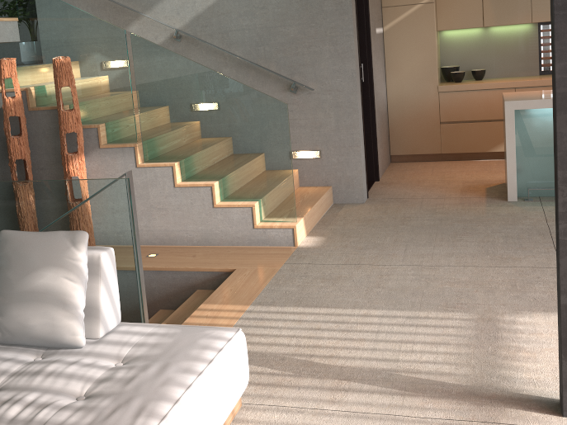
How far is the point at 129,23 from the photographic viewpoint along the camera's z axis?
715 cm

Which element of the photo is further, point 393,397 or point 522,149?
point 522,149

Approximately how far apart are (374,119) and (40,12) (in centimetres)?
358

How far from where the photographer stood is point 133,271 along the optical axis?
12.6ft

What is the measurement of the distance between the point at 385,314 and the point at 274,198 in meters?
1.77

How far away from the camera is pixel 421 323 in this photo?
4.15m

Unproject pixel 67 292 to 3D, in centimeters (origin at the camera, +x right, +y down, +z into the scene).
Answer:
(-92, 34, 310)

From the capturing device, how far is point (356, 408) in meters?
3.29

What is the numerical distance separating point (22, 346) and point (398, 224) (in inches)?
144

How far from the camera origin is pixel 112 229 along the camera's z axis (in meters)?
3.80

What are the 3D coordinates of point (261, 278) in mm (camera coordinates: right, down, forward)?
(-155, 450, 5072)

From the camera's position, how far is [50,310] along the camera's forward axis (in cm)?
310

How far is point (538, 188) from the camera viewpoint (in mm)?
6567

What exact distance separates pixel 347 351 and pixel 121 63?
127 inches

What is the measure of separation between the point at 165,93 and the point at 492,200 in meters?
3.09

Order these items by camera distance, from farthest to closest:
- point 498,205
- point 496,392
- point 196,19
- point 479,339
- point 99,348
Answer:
point 196,19 → point 498,205 → point 479,339 → point 496,392 → point 99,348

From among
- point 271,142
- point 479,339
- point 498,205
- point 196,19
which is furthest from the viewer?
point 196,19

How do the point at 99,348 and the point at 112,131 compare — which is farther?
the point at 112,131

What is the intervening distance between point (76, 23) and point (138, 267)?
292cm

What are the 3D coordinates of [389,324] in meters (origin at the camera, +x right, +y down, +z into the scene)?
(0.58, 0.62, 4.15)

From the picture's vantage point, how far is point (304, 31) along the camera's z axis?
22.0ft

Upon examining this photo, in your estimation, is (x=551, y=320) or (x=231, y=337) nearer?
(x=231, y=337)

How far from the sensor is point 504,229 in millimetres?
5785
